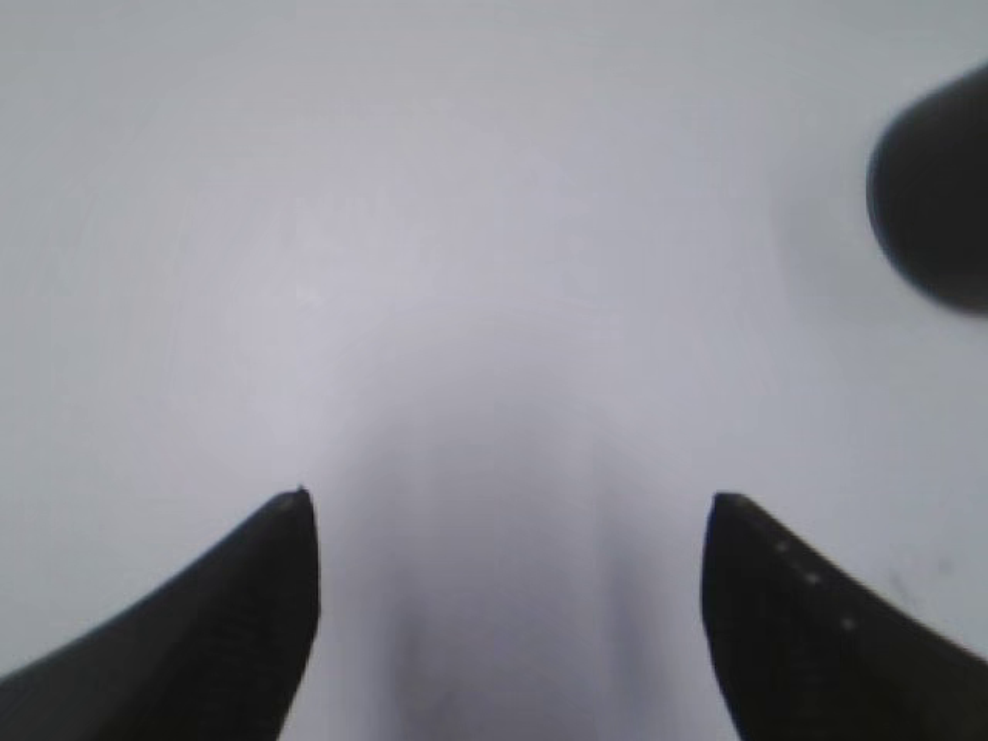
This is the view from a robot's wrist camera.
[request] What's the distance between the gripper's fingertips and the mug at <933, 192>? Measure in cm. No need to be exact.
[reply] The gap is 21 centimetres.
